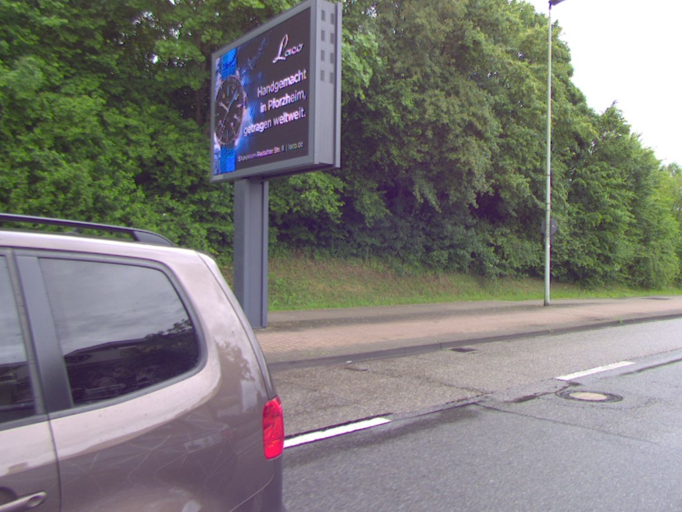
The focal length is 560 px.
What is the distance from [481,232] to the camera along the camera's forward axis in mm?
25132

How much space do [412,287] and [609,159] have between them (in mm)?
15951

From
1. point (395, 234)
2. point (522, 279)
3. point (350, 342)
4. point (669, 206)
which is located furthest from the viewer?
point (669, 206)

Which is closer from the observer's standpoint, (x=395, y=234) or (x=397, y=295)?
(x=397, y=295)

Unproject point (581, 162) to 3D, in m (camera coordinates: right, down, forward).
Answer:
(12.83, -4.77, 29.28)

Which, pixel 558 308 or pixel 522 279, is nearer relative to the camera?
pixel 558 308

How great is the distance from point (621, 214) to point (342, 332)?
903 inches

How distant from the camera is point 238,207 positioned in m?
11.5

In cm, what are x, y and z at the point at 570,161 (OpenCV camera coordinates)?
(1211, -479, 2904)

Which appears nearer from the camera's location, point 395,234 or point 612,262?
point 395,234

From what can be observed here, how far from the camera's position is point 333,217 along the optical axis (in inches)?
815

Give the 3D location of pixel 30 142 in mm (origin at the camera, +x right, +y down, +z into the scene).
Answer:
(-7043, -2480, 12903)

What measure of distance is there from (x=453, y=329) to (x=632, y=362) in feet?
13.5

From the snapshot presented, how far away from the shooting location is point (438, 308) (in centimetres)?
1637

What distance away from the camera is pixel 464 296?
20362 millimetres

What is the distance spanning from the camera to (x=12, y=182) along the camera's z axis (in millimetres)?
12642

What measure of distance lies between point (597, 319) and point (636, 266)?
20694mm

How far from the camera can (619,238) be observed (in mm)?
28506

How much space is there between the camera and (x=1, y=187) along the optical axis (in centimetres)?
1289

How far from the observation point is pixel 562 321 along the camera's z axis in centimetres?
1439

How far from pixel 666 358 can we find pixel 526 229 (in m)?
18.0

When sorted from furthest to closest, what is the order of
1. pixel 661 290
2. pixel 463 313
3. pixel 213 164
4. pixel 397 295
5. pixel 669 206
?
1. pixel 669 206
2. pixel 661 290
3. pixel 397 295
4. pixel 463 313
5. pixel 213 164

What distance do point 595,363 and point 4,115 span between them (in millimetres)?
12709
